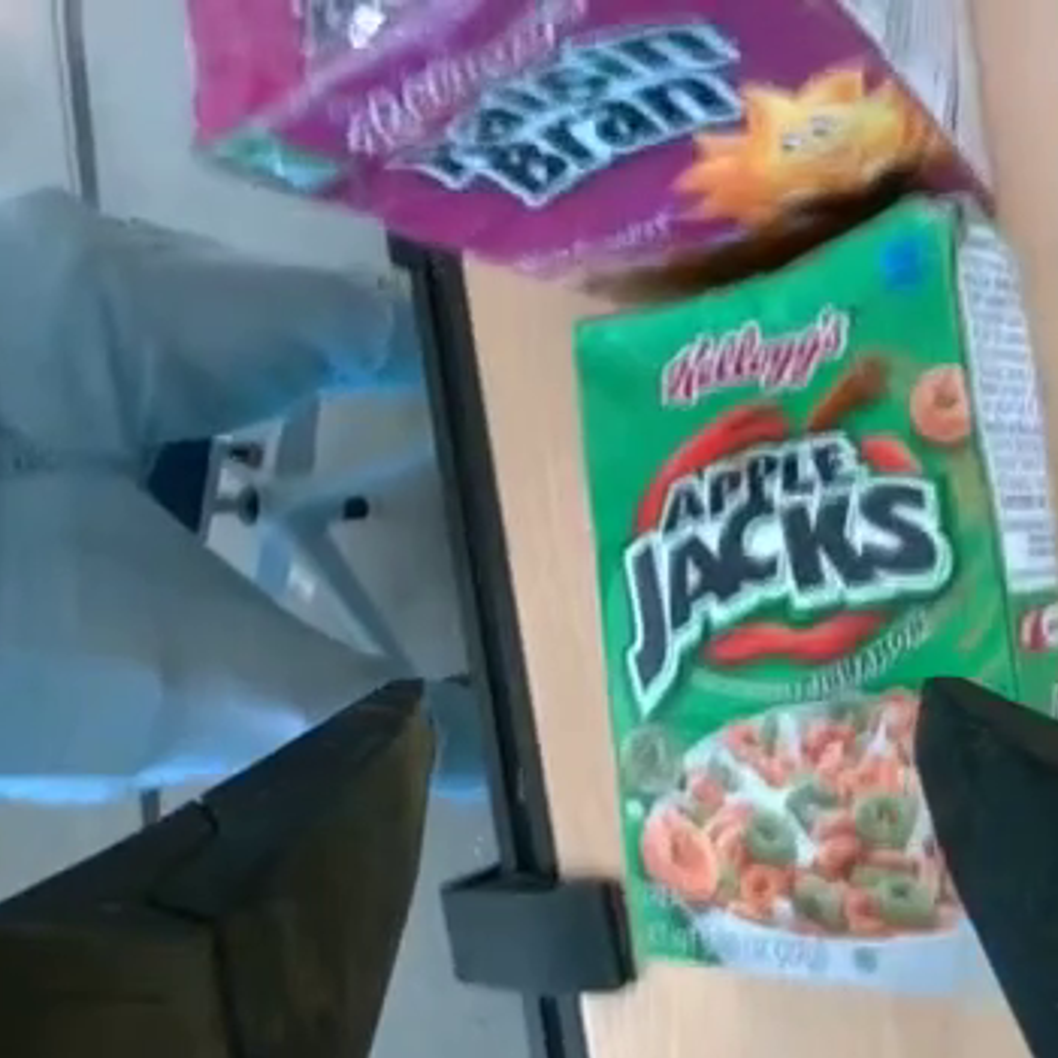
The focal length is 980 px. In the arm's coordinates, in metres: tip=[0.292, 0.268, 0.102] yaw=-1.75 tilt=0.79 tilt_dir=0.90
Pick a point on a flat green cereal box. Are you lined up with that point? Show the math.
Flat green cereal box: at (832, 618)
Going straight down, the gripper lands at: (865, 665)
Error right in the picture ≈ -0.005 m
Error up in the picture ≈ 0.007 m
Picture right, in the arm's axes = (cos(yaw), sin(yaw)) = (cos(-1.75), sin(-1.75)) = (-0.178, -0.984)
Picture up, in the arm's axes = (-sin(yaw), cos(yaw)) = (0.984, -0.178)
Move = error right × picture right + error up × picture up = -0.005 × (-0.178, -0.984) + 0.007 × (0.984, -0.178) = (0.008, 0.004) m
New position = tip + move = (0.292, 0.268) + (0.008, 0.004) = (0.300, 0.272) m
Distance to move = √(0.008² + 0.004²) = 0.009 m
Lined up (within 0.02 m)? 0.009 < 0.02, so yes
